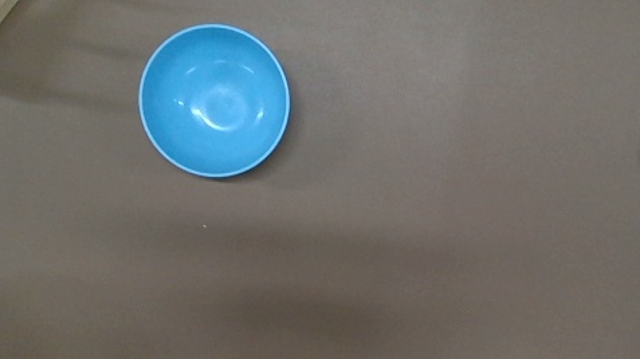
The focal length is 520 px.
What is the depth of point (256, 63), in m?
0.48
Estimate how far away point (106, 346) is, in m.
0.55
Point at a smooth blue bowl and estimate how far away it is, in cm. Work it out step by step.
Pixel: (212, 83)
Edges: (214, 24), (214, 177)
Span in pixels = 177 − 24 = 153 px
Real span ≈ 13.6 cm
Distance from the camera = focal length × real span ÷ span in pixels = 520 × 13.6 ÷ 153 = 46.2 cm
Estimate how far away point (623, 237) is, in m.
0.53
